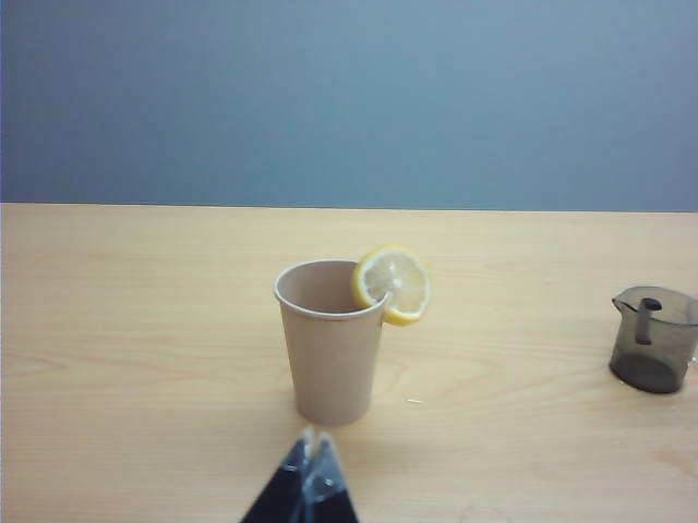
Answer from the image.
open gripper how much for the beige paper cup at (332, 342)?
Roughly 0.060 m
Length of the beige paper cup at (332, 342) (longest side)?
Roughly 0.110 m
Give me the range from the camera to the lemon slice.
Roughly 0.313 m
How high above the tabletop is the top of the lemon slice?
Roughly 0.113 m
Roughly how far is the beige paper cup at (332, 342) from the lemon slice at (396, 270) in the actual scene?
Roughly 0.061 m
